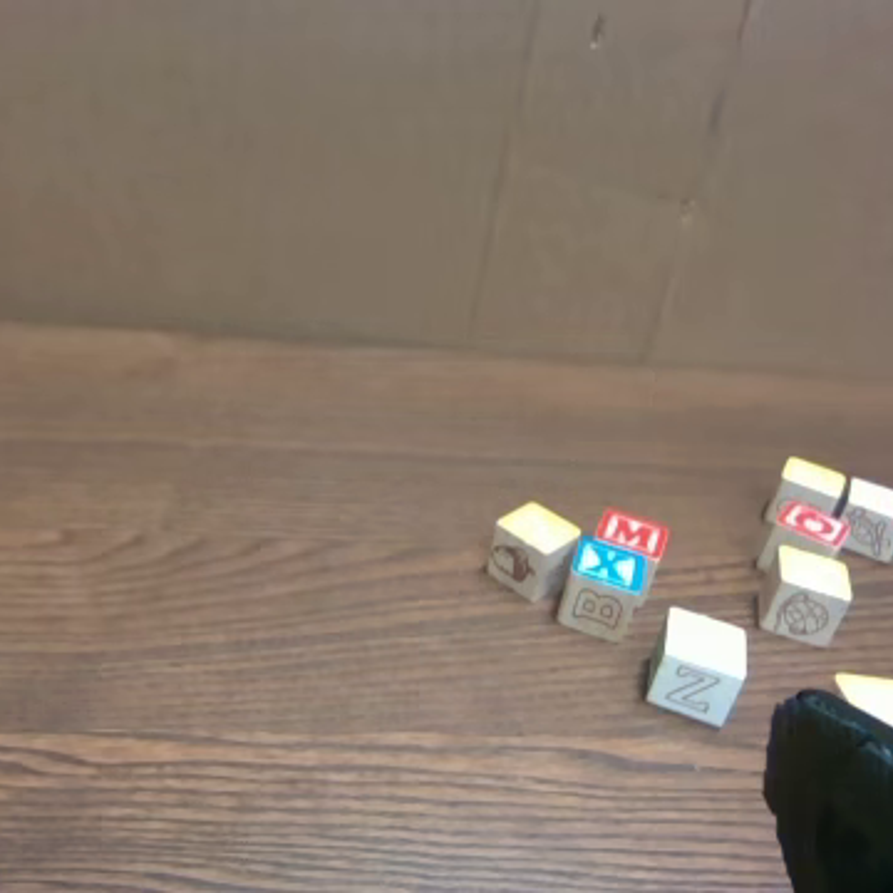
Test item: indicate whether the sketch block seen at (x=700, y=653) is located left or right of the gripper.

right

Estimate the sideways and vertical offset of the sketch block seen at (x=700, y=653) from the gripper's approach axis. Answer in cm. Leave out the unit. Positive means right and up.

(14.2, -14.0)

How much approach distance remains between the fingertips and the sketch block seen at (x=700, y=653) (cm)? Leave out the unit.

17.9

